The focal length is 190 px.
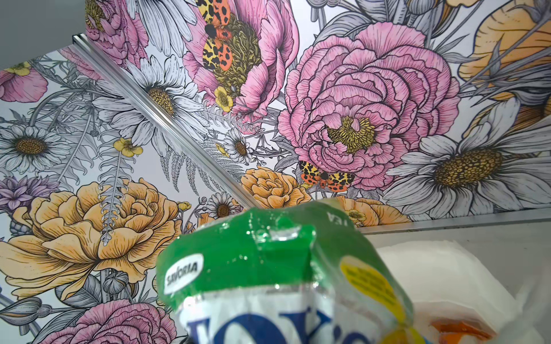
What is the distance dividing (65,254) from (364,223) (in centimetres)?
80.7

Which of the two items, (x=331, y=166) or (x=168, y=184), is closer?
(x=331, y=166)

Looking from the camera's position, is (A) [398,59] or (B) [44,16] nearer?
(A) [398,59]

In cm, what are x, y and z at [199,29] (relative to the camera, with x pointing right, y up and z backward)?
(-15.6, 31.6, -42.5)

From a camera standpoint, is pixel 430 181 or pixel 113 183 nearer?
pixel 430 181

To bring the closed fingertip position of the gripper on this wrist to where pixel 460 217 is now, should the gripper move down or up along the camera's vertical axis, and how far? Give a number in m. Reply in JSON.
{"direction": "down", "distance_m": 0.029}

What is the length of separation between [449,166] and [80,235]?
0.85 meters

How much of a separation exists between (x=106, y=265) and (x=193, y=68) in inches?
20.46

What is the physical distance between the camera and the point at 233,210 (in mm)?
764

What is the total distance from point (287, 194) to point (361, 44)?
1.514 ft

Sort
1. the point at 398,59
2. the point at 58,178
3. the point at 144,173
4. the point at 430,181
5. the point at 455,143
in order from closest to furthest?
the point at 398,59
the point at 455,143
the point at 430,181
the point at 58,178
the point at 144,173

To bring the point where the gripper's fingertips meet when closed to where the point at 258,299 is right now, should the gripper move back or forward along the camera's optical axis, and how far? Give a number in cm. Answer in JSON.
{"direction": "back", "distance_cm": 3.4}

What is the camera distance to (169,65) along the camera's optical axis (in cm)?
52.2

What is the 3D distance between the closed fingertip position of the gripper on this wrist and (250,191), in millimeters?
694

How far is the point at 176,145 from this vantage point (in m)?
0.68

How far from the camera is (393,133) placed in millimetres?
398

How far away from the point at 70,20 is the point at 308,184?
0.79 meters

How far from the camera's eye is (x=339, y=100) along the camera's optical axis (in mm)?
400

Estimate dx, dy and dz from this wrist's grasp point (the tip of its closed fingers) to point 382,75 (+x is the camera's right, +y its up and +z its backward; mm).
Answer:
(201, 227, -247)

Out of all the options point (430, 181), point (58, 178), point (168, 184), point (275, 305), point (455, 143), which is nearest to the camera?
point (275, 305)

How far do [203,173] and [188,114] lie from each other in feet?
0.66

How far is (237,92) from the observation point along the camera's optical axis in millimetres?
491

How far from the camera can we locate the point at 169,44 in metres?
0.48

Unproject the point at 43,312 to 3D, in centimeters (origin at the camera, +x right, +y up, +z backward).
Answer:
(-48.3, -25.7, -40.7)

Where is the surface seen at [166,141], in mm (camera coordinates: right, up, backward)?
(-357, 130, -661)

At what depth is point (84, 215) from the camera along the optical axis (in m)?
0.49

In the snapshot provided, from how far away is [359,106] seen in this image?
1.282 feet
